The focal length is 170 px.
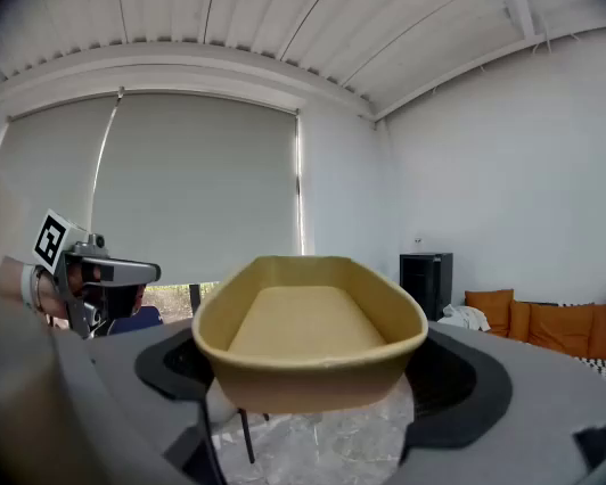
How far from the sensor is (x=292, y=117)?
1.556 meters

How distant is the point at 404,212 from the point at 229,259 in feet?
5.908

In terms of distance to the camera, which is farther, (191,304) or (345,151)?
(345,151)

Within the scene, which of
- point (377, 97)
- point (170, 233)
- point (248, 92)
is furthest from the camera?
point (377, 97)

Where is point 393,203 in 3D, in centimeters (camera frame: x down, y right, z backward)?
(-45.1, 102.9, -178.2)

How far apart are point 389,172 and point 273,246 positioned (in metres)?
1.555

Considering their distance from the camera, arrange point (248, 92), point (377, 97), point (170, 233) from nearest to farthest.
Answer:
point (170, 233) → point (248, 92) → point (377, 97)

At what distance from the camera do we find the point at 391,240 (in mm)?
1814

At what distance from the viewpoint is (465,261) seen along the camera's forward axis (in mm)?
1146

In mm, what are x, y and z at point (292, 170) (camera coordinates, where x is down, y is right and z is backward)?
(-683, -107, -1555)

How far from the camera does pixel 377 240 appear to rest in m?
1.769

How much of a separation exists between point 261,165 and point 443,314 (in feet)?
6.493

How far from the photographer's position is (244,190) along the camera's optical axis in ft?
4.462

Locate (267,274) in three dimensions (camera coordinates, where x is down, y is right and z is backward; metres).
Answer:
(0.035, -0.039, -0.182)

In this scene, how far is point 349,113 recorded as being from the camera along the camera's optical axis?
1.655m

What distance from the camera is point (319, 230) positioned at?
143.1 cm

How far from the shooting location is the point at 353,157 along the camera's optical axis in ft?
5.407

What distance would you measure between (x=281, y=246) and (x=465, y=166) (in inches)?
71.22

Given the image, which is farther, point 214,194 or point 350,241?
point 350,241

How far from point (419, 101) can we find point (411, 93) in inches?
6.58

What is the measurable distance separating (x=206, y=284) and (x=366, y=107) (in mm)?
2485

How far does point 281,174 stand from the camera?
1.508m

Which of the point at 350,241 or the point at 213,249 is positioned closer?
the point at 213,249
